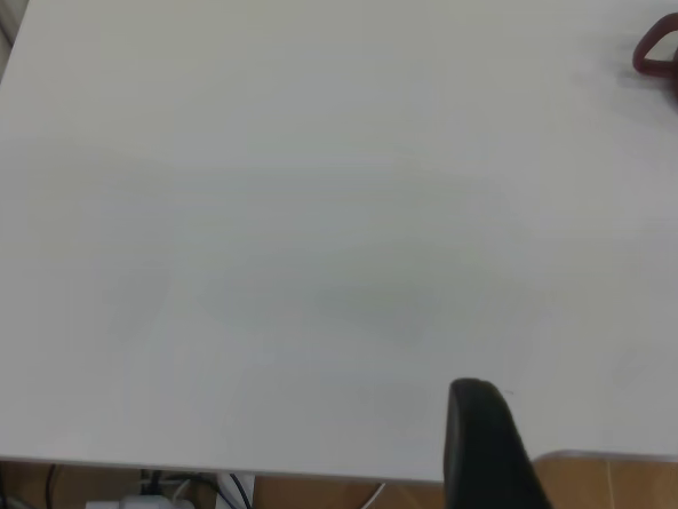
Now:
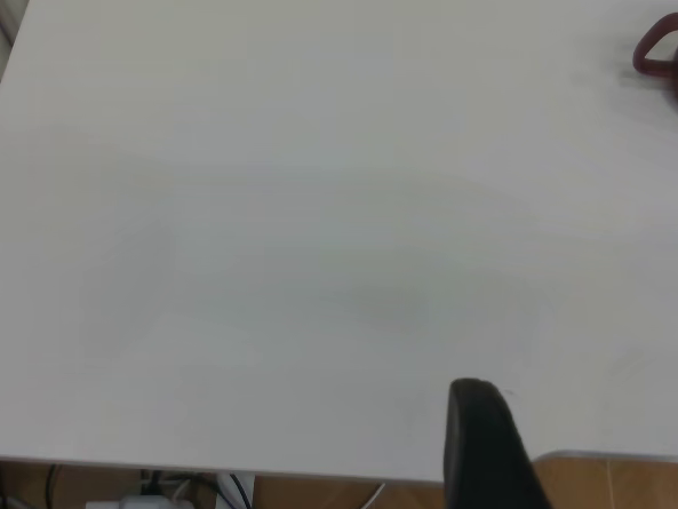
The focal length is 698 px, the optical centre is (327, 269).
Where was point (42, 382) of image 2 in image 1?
[43, 383]
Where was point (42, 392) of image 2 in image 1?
[43, 393]
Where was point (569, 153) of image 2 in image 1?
[570, 154]
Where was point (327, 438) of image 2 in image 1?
[328, 438]
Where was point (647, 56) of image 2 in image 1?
[647, 56]
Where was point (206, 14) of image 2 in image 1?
[206, 14]
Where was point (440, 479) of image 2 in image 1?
[440, 479]
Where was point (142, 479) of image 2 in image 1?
[142, 479]
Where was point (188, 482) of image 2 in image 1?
[188, 481]
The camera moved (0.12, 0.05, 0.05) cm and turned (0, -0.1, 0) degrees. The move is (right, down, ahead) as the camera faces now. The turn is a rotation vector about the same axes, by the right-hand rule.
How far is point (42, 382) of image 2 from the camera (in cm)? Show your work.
Match in image 1: (43, 383)
Lens distortion: small
Without the rotation = (43, 383) rotated by (0, 0.1, 0) degrees = (44, 383)
Shift in x = 44 − 42 = 2 px, too small to triangulate
Estimated depth ≈ 47.7 cm
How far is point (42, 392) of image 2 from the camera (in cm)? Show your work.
Match in image 1: (43, 393)
Lens distortion: small
Without the rotation = (43, 393) rotated by (0, 0.1, 0) degrees = (44, 393)
Shift in x = 44 − 42 = 2 px, too small to triangulate
Estimated depth ≈ 47.4 cm
